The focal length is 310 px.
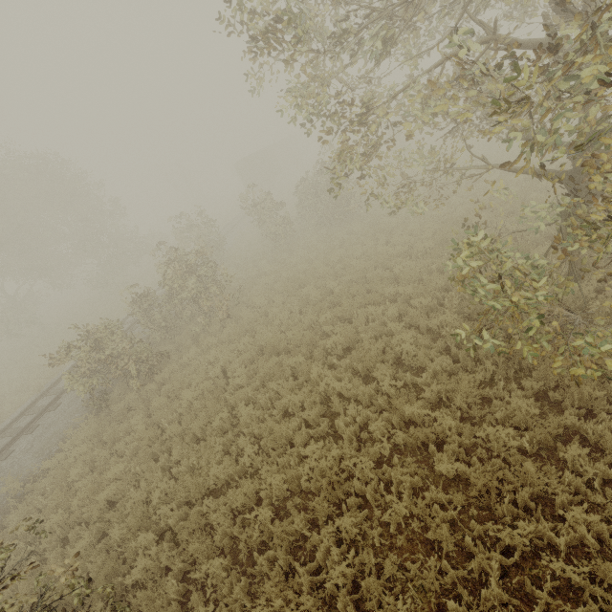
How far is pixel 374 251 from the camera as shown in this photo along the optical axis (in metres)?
13.9

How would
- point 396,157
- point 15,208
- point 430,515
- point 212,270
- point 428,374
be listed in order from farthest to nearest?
1. point 15,208
2. point 212,270
3. point 396,157
4. point 428,374
5. point 430,515

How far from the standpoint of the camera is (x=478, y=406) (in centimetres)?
628

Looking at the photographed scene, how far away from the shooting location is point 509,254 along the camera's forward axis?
5332 mm

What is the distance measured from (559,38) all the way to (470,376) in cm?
568

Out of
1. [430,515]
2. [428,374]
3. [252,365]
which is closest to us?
[430,515]

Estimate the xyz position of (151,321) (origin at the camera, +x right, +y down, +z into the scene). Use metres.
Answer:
(-7.18, 0.73, 14.23)

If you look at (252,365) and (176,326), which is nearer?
(252,365)

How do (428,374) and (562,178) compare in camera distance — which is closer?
(562,178)

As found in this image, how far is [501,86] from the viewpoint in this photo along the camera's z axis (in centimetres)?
342

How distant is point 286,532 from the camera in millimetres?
5445

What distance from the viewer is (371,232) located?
50.8ft

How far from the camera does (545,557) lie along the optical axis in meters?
4.16

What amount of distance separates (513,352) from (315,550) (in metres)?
5.75

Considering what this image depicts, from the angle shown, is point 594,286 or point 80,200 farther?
point 80,200

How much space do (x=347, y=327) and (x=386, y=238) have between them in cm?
672

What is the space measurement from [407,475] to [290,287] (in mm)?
9433

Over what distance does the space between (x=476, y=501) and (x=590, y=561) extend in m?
1.49

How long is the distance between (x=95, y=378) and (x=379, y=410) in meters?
10.5
